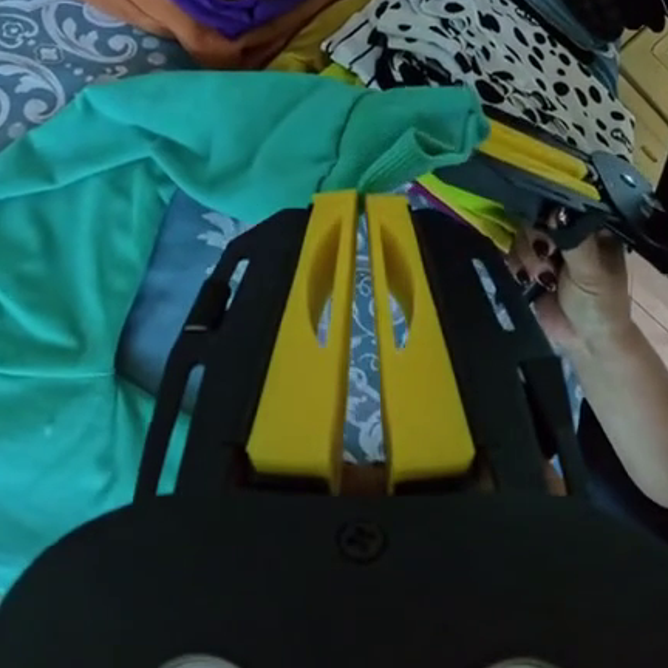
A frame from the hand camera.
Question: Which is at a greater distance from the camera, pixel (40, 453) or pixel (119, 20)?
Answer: pixel (119, 20)

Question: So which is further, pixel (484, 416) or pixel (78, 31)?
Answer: pixel (78, 31)

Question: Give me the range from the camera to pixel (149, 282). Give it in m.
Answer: 0.374m

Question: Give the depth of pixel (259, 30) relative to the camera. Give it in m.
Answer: 0.377m

